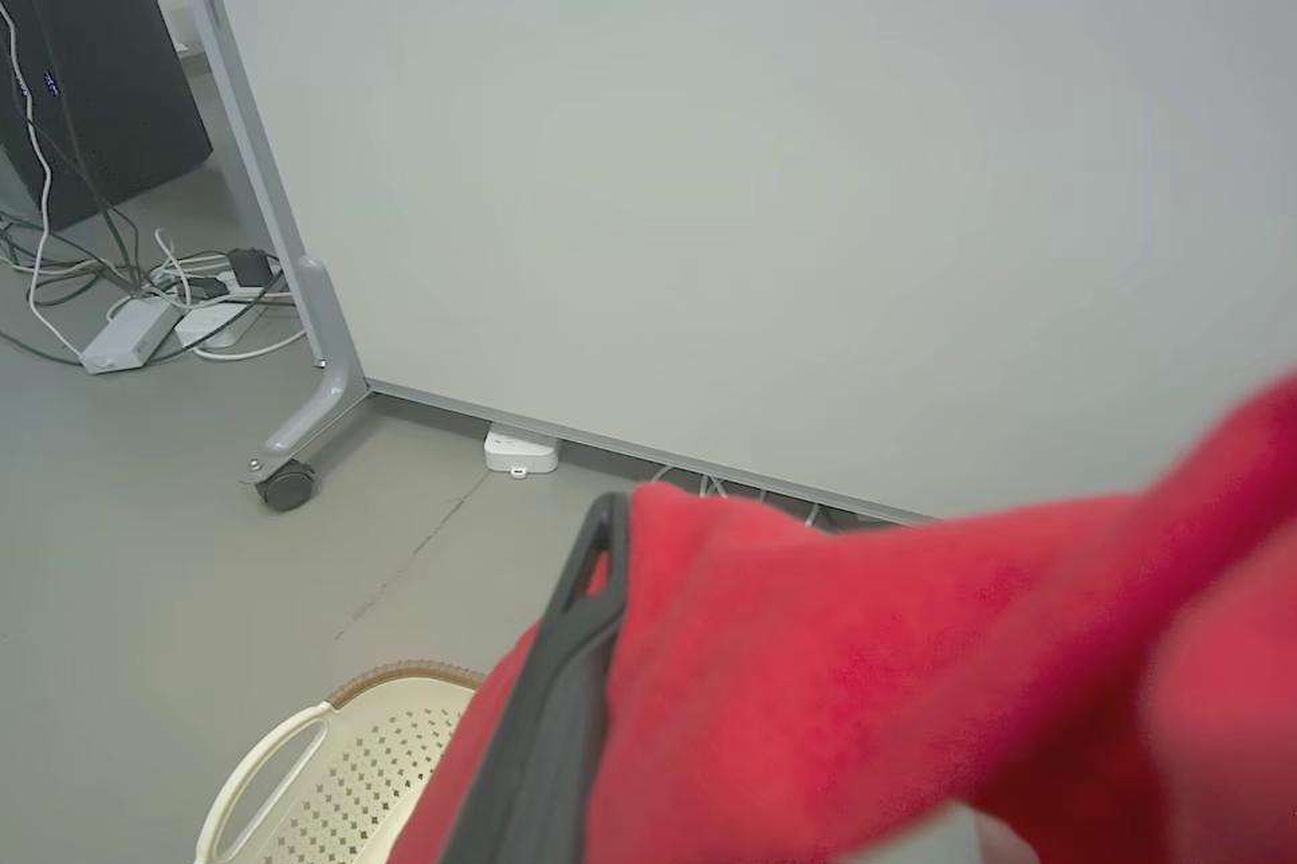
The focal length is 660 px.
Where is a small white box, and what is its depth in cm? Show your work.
Position in the image: (521, 454)
Edges: (485, 445), (556, 463)
Apparent size = sqrt((556 - 485)^2 + (463 - 445)^2) = 73 px
Actual size: about 9.4 cm
Depth = focal length * actual size / apparent size = 660 * 9.4 / 73 = 85.0 cm
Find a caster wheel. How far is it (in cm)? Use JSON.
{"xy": [289, 487], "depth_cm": 78.2}
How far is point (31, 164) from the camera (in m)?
1.27
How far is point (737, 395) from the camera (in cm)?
66.1
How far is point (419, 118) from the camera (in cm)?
59.2
